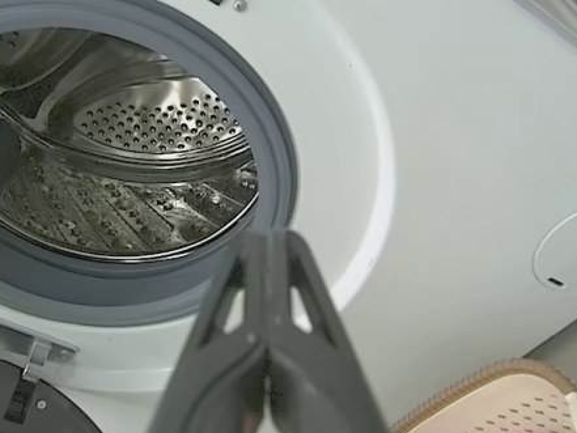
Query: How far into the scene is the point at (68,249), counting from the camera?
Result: Somewhere near 67.0 centimetres.
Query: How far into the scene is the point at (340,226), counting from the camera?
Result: Somewhere near 55.6 centimetres.
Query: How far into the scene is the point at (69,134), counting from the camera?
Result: Somewhere near 92.9 centimetres.
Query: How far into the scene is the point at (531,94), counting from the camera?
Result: Somewhere near 46.6 centimetres.
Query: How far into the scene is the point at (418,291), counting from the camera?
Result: Somewhere near 59.1 centimetres.
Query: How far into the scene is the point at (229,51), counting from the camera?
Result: Somewhere near 45.3 centimetres.
